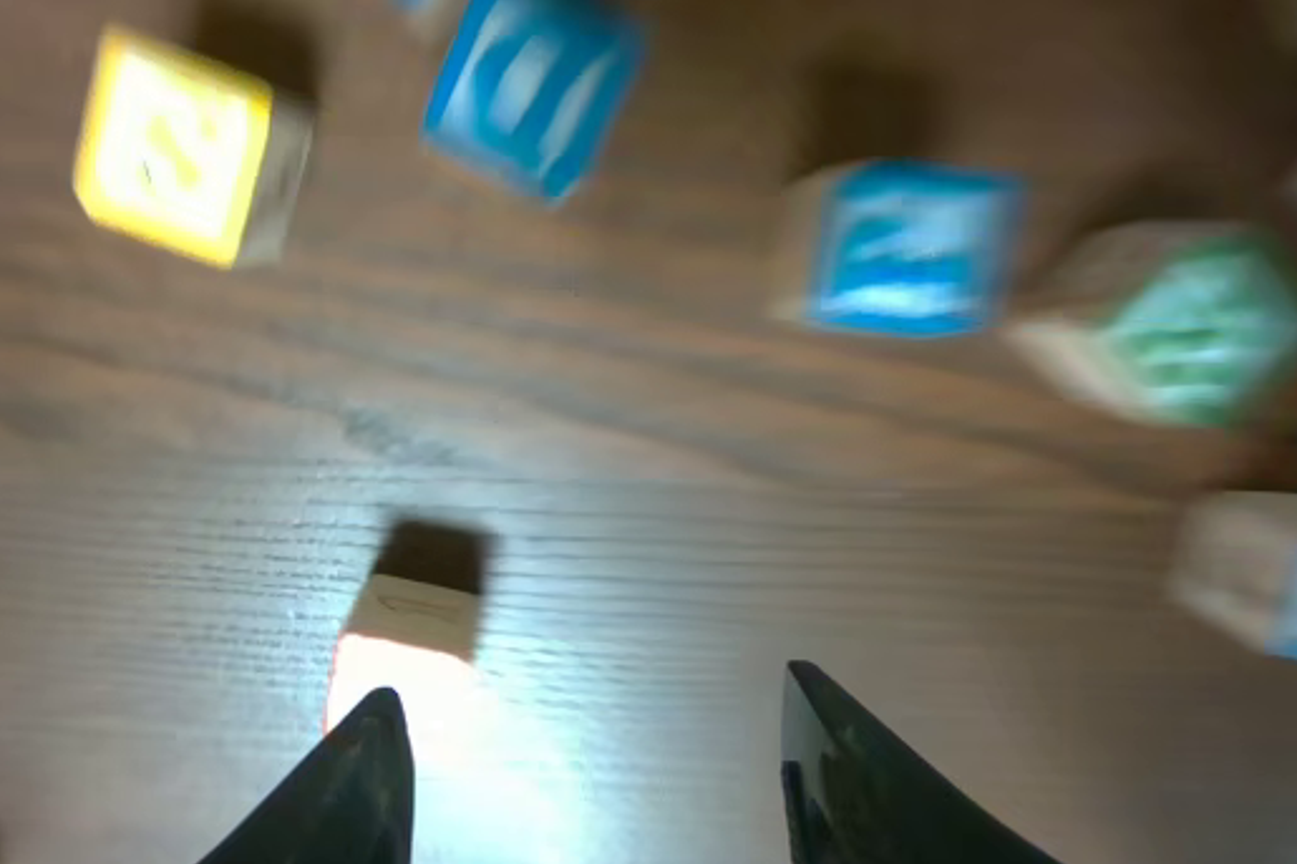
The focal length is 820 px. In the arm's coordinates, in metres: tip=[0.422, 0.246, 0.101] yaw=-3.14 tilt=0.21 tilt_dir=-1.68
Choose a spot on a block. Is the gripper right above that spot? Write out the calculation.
Block: at (195, 137)
Where the gripper would land: (562, 493)
Offset right in the picture ≈ -0.067 m
Offset up in the picture ≈ 0.076 m
Picture right, in the arm's axes = (cos(yaw), sin(yaw)) = (cos(-3.14), sin(-3.14)) = (-1.000, -0.002)
Picture up, in the arm's axes = (-sin(yaw), cos(yaw)) = (0.002, -1.000)
Move = offset right × picture right + offset up × picture up = -0.067 × (-1.000, -0.002) + 0.076 × (0.002, -1.000) = (0.067, -0.076) m
Goal = tip + move = (0.422, 0.246) + (0.067, -0.076) = (0.489, 0.170) m
Length of the move = √(0.067² + (-0.076)²) = 0.101 m
Lined up (within 0.02 m)? 0.101 ≥ 0.02, so no
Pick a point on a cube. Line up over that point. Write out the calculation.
Cube: at (542, 61)
Where the gripper would land: (562, 493)
Offset right in the picture ≈ -0.004 m
Offset up in the picture ≈ 0.090 m
Picture right, in the arm's axes = (cos(yaw), sin(yaw)) = (cos(-3.14), sin(-3.14)) = (-1.000, -0.002)
Picture up, in the arm's axes = (-sin(yaw), cos(yaw)) = (0.002, -1.000)
Move = offset right × picture right + offset up × picture up = -0.004 × (-1.000, -0.002) + 0.090 × (0.002, -1.000) = (0.004, -0.090) m
Goal = tip + move = (0.422, 0.246) + (0.004, -0.090) = (0.426, 0.156) m
Length of the move = √(0.004² + (-0.090)²) = 0.090 m
Lined up before moving (within 0.02 m)? 0.090 ≥ 0.02, so no
